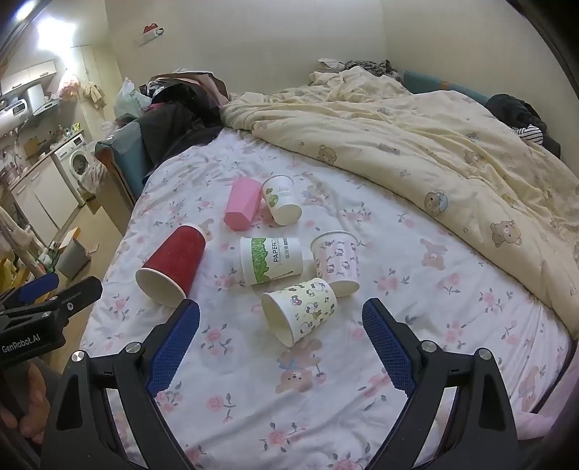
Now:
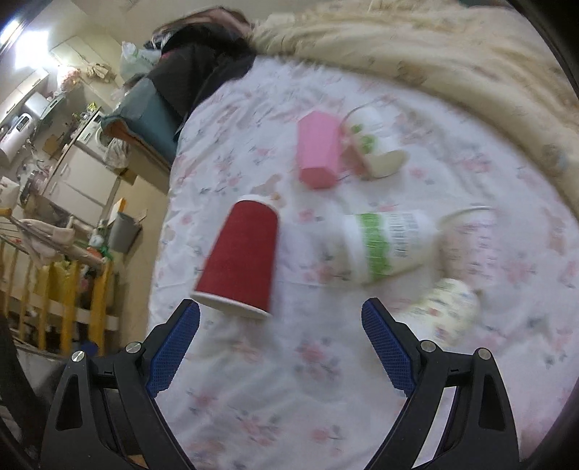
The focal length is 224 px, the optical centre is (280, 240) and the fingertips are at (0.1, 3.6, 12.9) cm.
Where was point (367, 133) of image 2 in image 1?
[274, 193]
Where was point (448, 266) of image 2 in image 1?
[315, 273]
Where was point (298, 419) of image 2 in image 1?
[198, 388]
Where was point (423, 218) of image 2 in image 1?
[296, 242]
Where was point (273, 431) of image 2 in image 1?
[177, 396]
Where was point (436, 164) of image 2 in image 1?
[327, 218]
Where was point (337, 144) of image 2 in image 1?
[256, 201]
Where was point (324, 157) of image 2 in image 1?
[242, 207]
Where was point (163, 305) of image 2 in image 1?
[109, 295]
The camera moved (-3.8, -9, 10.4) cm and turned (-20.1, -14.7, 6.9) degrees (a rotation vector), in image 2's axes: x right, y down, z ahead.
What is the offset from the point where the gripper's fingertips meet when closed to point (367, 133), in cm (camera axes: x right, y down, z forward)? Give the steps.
Same point in image 1: (274, 193)
Lens distortion: too large to triangulate
Depth ≈ 23.4 cm
Right of the camera ≈ 10.5 cm
Down from the camera ≈ -13.0 cm
From the fingertips = (right, down, depth) − fingertips = (10.5, -13.0, 23.4) − (0.1, 3.6, 12.9) = (10.4, -16.6, 10.5) cm
Is that point where the fingertips would close? no
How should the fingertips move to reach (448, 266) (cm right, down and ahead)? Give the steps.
Same point in image 1: (315, 273)
Lens distortion: noticeable, but triangulation still works here
Without the rotation = (315, 273) rotated by (20.1, 14.7, -6.9) degrees = (378, 184)
Parallax in y = 184 − 266 = -82 px
Pixels from centre = 184 − 240 = -56 px
Depth = (focal length × move down − pixels from centre × move ahead) / parallax = (224 × (-9) − (-56) × 10.4) / (-82) = (-2016 − (-582.4)) / (-82) = -1433.6 / (-82) = 17.5 cm
Right of the camera ≈ 16.6 cm
Down from the camera ≈ 2.6 cm
From the fingertips = (right, down, depth) − fingertips = (16.6, 2.6, 17.5) − (0.1, 3.6, 12.9) = (16.5, -1.0, 4.6) cm
Is that point where the fingertips would close? no
